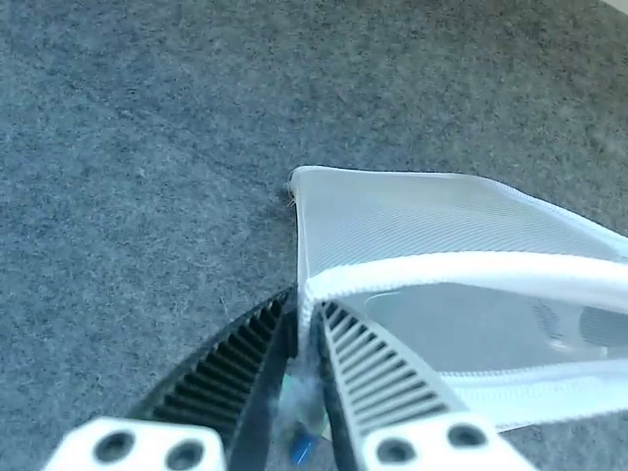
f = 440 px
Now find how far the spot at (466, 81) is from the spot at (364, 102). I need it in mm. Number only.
87
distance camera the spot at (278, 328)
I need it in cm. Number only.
11.5
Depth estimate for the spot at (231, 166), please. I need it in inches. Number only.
12.4
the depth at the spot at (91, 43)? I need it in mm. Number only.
319
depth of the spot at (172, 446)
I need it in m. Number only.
0.072
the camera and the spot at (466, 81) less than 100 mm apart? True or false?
false
